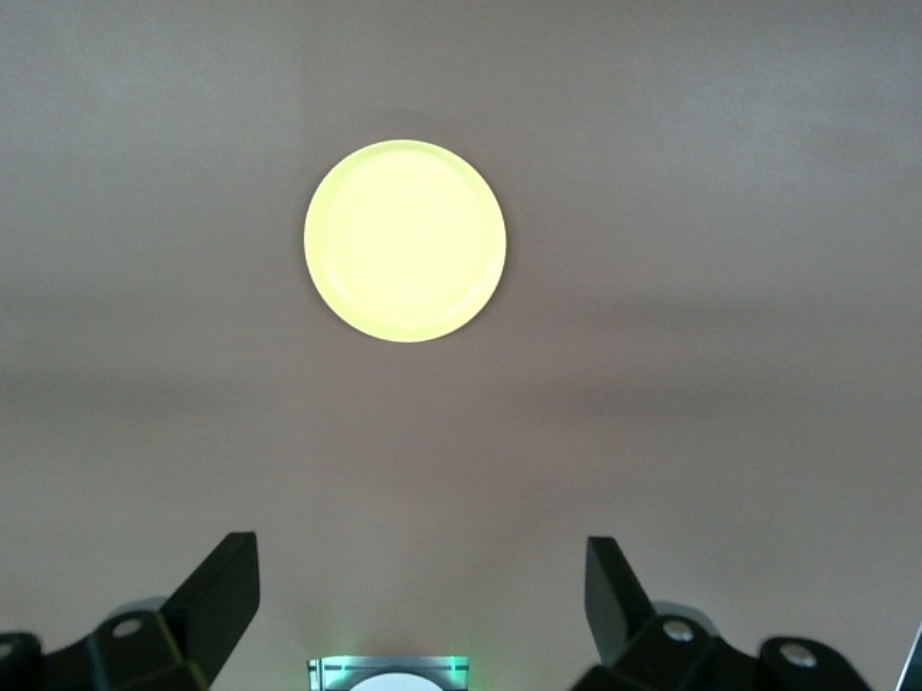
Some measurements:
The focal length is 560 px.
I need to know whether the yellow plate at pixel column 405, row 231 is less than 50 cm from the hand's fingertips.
Yes
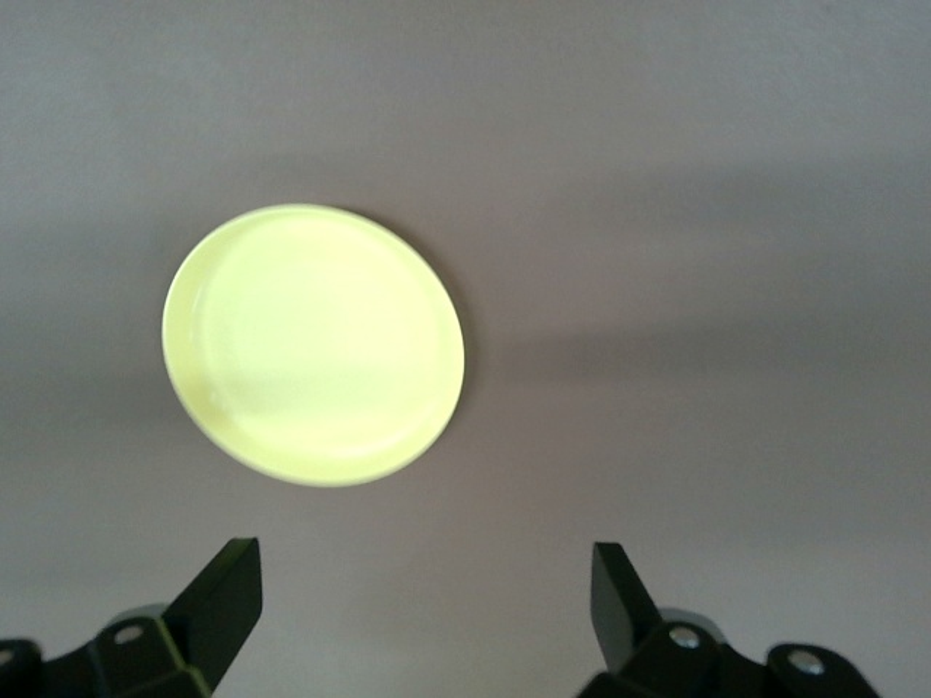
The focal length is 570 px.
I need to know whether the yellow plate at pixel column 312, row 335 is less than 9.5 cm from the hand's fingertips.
No
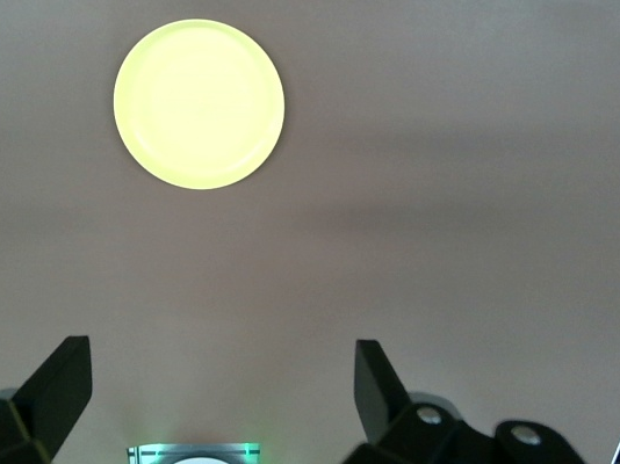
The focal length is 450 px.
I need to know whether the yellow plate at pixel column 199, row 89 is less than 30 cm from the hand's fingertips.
No
